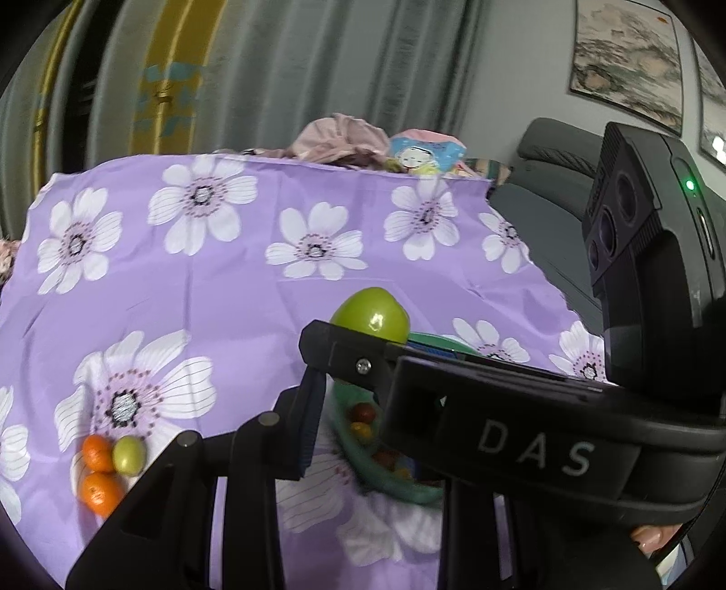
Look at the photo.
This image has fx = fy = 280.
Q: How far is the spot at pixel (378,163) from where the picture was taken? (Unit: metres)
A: 0.687 metres
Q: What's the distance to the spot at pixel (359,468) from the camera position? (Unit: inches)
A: 8.2 inches
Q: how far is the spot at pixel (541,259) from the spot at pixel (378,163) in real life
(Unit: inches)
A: 20.7 inches
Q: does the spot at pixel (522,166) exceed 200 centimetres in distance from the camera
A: no
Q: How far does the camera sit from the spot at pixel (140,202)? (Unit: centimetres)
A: 42.2 centimetres
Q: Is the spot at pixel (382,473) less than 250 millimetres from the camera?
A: yes
